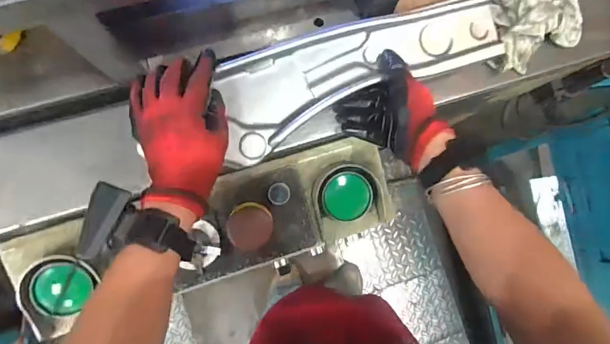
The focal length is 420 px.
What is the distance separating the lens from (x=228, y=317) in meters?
1.177

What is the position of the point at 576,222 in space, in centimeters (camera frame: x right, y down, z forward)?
(62.5, 11.7, 90.4)

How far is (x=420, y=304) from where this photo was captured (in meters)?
1.316

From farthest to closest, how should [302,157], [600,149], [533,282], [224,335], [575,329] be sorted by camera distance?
[224,335], [600,149], [302,157], [533,282], [575,329]

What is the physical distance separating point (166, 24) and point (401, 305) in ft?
3.696

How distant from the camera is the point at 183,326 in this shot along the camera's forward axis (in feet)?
4.143

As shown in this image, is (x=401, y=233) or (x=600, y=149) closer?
(x=600, y=149)

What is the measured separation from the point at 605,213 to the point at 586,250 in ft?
0.418

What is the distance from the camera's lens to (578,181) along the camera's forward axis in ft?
2.843

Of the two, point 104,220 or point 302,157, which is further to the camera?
point 302,157

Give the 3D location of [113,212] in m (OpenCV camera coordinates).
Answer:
(-0.172, 0.037, 0.401)

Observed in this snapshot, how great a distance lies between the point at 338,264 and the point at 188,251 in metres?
0.899

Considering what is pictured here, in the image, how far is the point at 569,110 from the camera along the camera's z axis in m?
0.845

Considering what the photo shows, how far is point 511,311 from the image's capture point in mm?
339

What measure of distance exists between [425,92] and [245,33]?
0.243 meters

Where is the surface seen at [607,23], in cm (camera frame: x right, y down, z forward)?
(46.6, -22.8, 60.8)

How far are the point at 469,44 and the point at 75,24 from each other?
42.7cm

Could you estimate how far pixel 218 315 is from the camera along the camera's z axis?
3.854 feet

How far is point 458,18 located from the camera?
1.663ft

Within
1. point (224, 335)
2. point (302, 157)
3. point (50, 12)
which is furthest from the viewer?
point (224, 335)

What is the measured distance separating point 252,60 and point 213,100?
64 millimetres

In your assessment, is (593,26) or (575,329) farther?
(593,26)

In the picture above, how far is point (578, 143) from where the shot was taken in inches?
33.10
